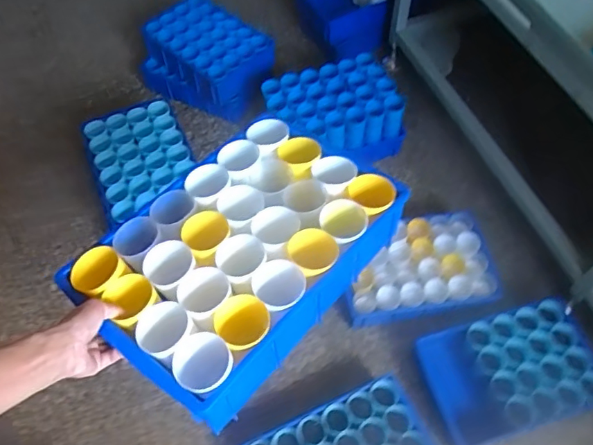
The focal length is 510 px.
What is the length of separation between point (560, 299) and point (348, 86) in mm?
809

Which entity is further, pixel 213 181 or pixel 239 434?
pixel 239 434

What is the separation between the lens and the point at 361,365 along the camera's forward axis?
131.0 cm

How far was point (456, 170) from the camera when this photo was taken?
5.345ft

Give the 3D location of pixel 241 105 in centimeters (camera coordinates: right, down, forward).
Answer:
(-17.8, -37.9, 163.0)

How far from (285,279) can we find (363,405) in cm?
64.7

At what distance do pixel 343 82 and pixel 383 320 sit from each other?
2.303ft

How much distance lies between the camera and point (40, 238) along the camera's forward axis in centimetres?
146.3

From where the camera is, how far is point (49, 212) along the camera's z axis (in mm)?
1509

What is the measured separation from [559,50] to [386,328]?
2.466 feet

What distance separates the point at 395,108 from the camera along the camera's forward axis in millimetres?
1442

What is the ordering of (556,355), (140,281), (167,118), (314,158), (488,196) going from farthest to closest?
1. (488,196)
2. (167,118)
3. (556,355)
4. (314,158)
5. (140,281)

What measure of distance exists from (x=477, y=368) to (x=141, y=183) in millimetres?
975

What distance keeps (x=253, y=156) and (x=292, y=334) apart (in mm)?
254

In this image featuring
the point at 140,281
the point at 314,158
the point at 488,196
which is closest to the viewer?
the point at 140,281

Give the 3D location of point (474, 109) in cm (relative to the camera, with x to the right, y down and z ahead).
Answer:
(60.5, -38.2, 171.0)

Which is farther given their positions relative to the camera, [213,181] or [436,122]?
[436,122]

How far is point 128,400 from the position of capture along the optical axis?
1243 millimetres

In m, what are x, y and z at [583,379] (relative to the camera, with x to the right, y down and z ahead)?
(0.663, 0.362, 1.167)

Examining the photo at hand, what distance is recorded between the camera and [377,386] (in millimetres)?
1176

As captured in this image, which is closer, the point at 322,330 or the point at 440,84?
the point at 322,330

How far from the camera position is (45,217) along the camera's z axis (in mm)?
1503

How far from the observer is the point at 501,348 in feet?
3.98
